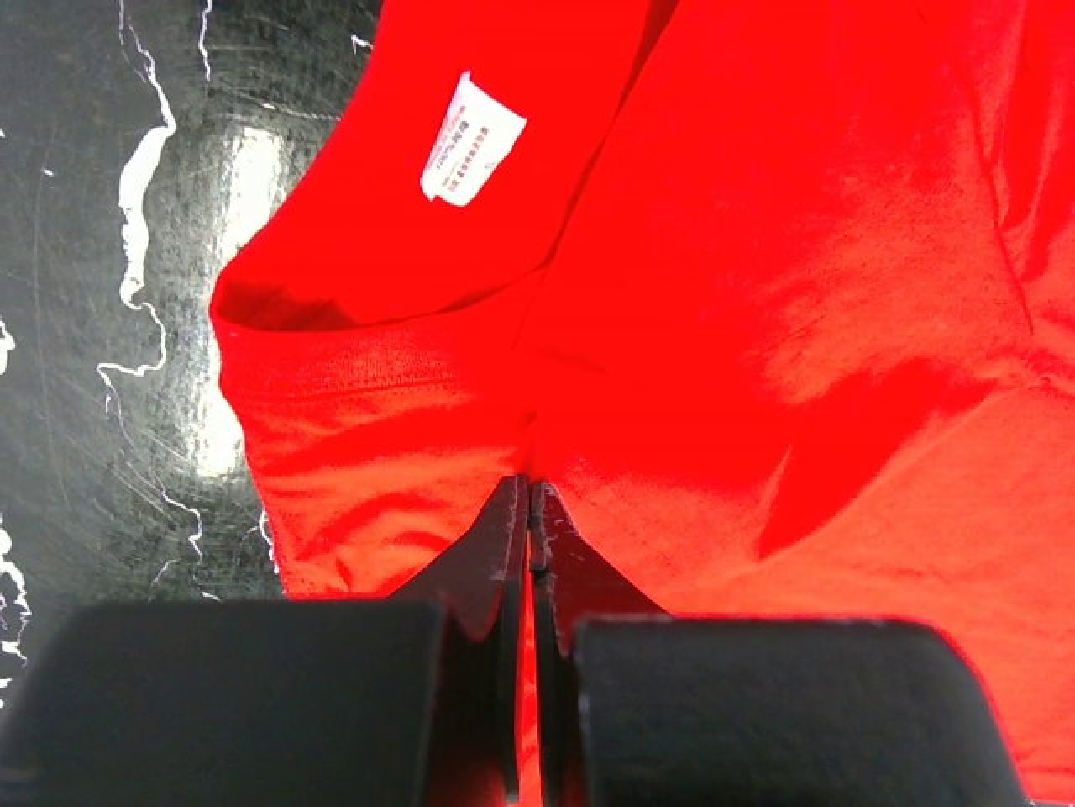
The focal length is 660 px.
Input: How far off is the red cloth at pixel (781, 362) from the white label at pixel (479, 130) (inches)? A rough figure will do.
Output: 5 inches
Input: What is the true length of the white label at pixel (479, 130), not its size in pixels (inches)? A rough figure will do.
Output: 1 inch
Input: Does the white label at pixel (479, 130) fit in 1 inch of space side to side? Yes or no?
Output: Yes
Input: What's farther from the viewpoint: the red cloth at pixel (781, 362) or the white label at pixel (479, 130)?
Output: The red cloth
